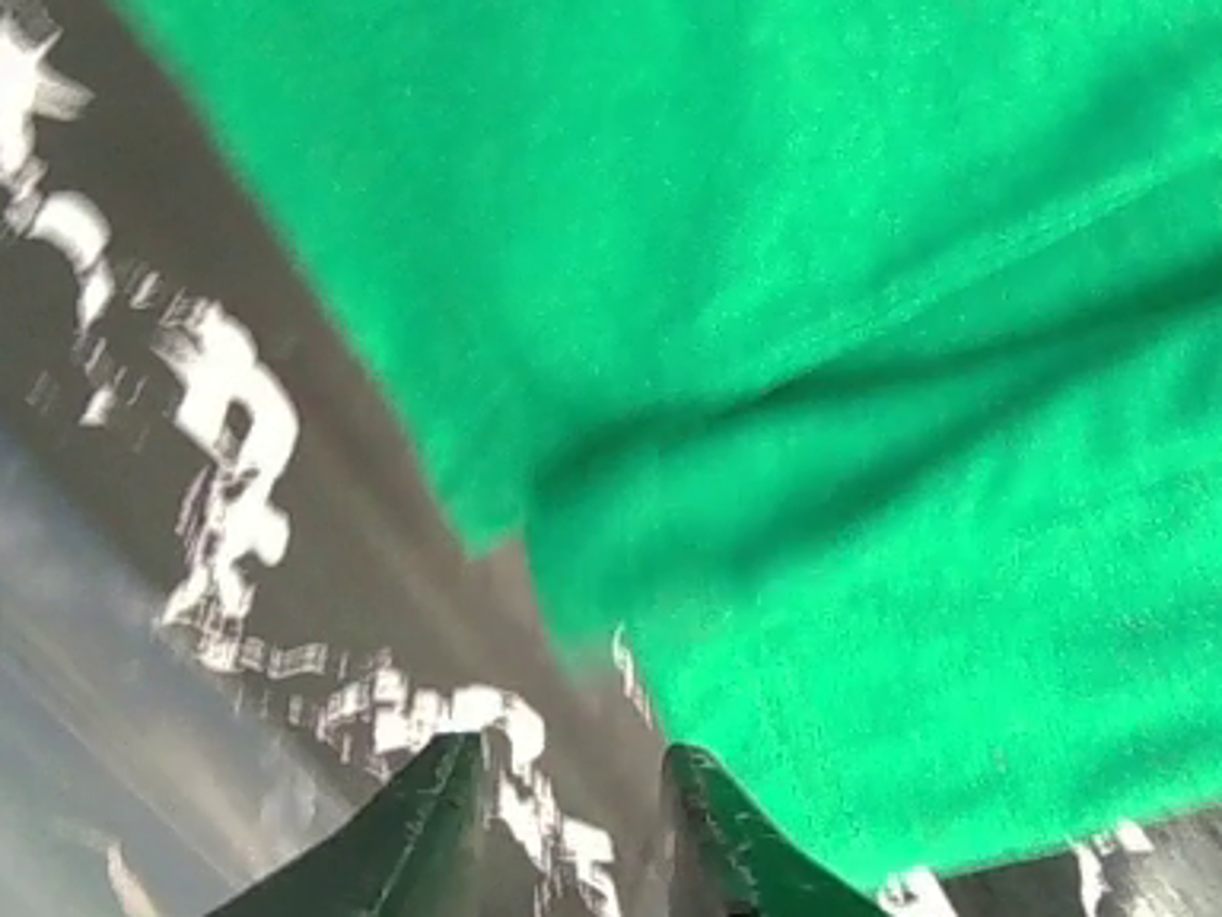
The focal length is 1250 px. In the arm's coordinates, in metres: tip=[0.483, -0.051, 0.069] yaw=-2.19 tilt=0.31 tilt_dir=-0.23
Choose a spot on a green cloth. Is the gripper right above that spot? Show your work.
Green cloth: at (988, 288)
Going straight down, the gripper lands at: (614, 555)
Offset right in the picture ≈ 0.048 m
Offset up in the picture ≈ 0.044 m
Picture right, in the arm's axes = (cos(yaw), sin(yaw)) = (cos(-2.19), sin(-2.19)) = (-0.580, -0.814)
Picture up, in the arm's axes = (-sin(yaw), cos(yaw)) = (0.814, -0.580)
Move = offset right · picture right + offset up · picture up = 0.048 · (-0.580, -0.814) + 0.044 · (0.814, -0.580) = (0.008, -0.065) m
Goal = tip + move = (0.483, -0.051) + (0.008, -0.065) = (0.491, -0.116) m
Distance to move = √(0.008² + (-0.065)²) = 0.065 m
Lined up (within 0.02 m)? 0.065 ≥ 0.02, so no
